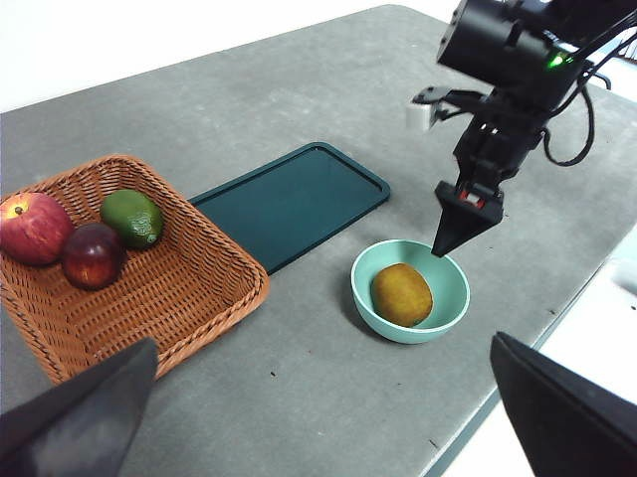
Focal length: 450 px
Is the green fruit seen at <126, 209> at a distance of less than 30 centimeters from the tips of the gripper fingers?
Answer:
Nope.
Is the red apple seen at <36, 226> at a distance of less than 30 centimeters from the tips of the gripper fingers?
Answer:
Nope.
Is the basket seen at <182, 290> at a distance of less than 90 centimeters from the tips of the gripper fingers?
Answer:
Yep.
